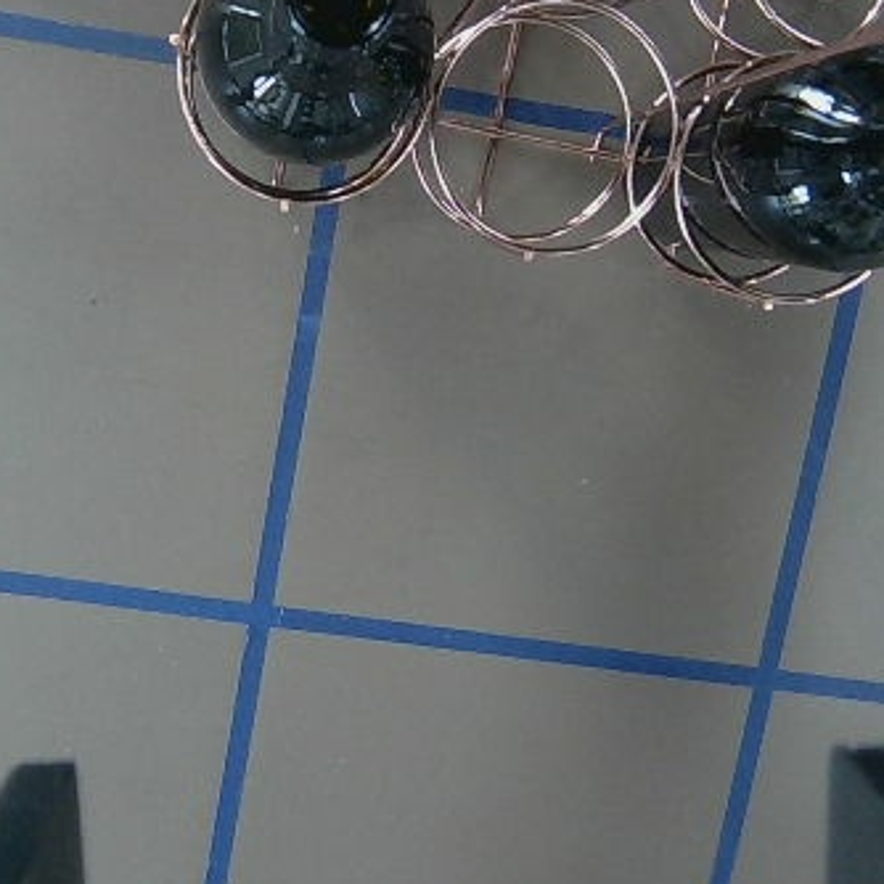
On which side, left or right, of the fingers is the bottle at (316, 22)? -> left
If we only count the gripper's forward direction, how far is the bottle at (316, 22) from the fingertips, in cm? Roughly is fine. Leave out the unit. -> 12
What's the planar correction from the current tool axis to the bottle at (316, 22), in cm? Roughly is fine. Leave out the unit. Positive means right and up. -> (-2, 12)
